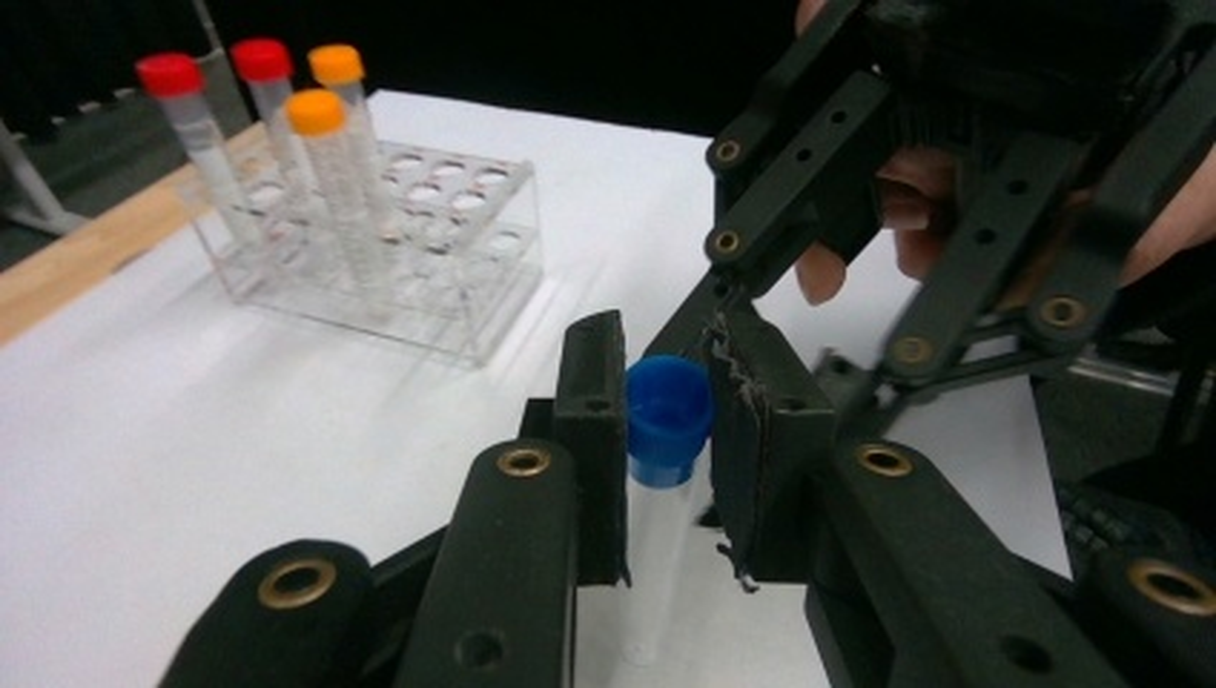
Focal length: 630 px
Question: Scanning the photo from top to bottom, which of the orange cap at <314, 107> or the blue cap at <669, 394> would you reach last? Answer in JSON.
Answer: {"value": "the blue cap"}

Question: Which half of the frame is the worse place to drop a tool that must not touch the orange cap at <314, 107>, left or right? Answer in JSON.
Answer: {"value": "left"}

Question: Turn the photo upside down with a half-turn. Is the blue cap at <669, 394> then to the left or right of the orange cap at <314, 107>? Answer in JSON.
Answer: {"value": "left"}

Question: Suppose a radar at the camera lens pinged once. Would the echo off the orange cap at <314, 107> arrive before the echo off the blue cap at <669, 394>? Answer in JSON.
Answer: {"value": "no"}

